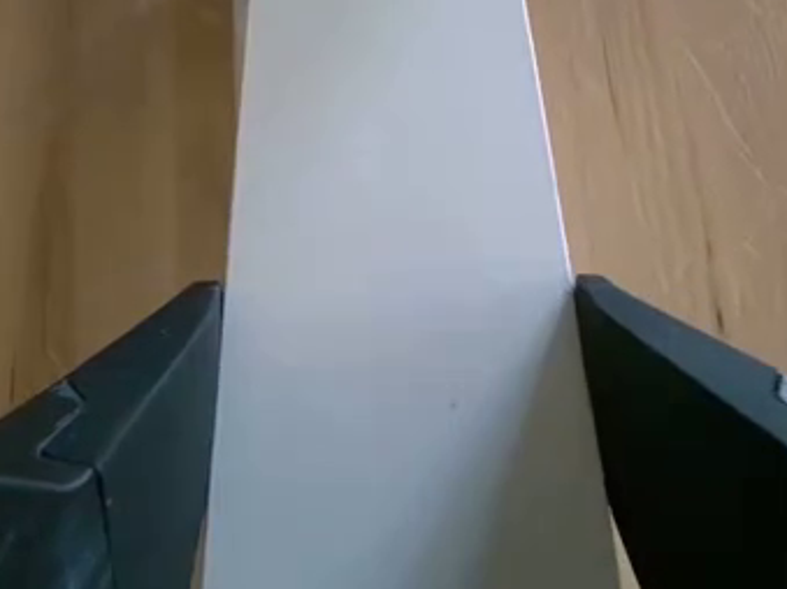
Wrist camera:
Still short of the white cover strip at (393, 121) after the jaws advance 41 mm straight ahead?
No
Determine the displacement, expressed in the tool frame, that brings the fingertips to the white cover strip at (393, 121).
1 mm to the left / 25 mm up / 18 mm forward
